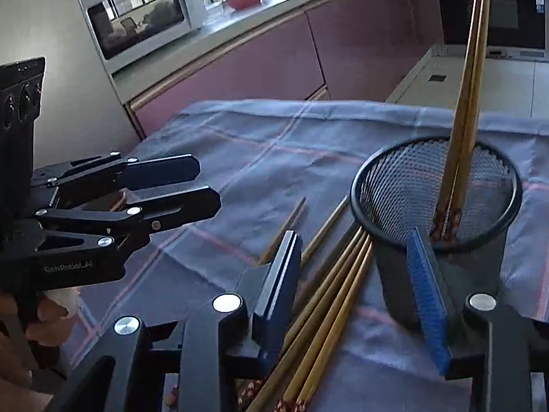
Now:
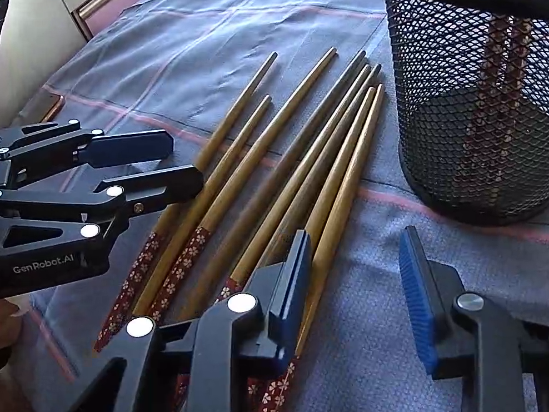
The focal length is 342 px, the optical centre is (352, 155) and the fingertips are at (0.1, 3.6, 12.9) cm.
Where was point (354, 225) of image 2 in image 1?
[349, 329]
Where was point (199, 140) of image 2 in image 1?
[248, 261]
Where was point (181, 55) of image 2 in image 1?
[231, 185]
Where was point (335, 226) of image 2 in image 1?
[337, 330]
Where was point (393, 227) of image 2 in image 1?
[374, 332]
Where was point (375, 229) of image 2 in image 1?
[361, 332]
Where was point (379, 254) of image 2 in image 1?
[363, 347]
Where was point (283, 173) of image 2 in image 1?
[306, 295]
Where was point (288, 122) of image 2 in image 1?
[312, 256]
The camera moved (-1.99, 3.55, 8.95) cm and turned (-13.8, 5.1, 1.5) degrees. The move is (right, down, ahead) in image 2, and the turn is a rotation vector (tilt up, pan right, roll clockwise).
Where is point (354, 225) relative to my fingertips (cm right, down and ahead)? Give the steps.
Match in image 1: (349, 329)
Lens distortion: large, but it has little effect on this depth
Without the rotation = (349, 329) rotated by (13.8, -5.1, -1.5) degrees = (323, 236)
Shift in x = 323 - 354 = -31 px
Pixels from centre = 323 - 352 = -29 px
Depth = (focal length · move right - pixels from centre · move ahead) / shift = (342 · (-1.99) - (-29) · 8.95) / (-31) = (-680.58 - (-259.55)) / (-31) = -421.03 / (-31) = 13.6 cm
Right of the camera = (x - centre x) · depth / focal length = (354 - 352) · 13.6 / 342 = 0.1 cm
Down from the camera = (y - centre y) · depth / focal length = (225 - 155) · 13.6 / 342 = 2.8 cm
From the fingertips = (right, down, depth) - fingertips = (0.1, 2.8, 13.6) - (0.1, 3.6, 12.9) = (0.0, -0.8, 0.7) cm
If I closed now, would that point be between the fingertips? maybe
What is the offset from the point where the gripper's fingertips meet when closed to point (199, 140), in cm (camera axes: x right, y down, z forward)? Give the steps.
Match in image 1: (248, 261)
Lens distortion: too large to triangulate
Depth ≈ 19.0 cm
Right of the camera ≈ -9.2 cm
Down from the camera ≈ -0.9 cm
From the fingertips = (right, down, depth) - fingertips = (-9.2, -0.9, 19.0) - (0.1, 3.6, 12.9) = (-9.3, -4.5, 6.1) cm
If I closed now, would that point be between the fingertips? no
